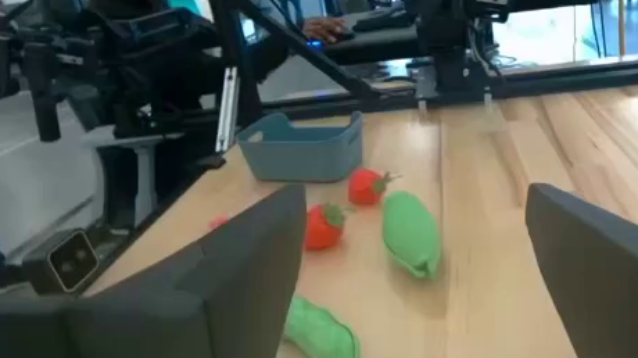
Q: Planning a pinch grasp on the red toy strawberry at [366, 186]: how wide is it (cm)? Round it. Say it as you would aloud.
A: Four centimetres.
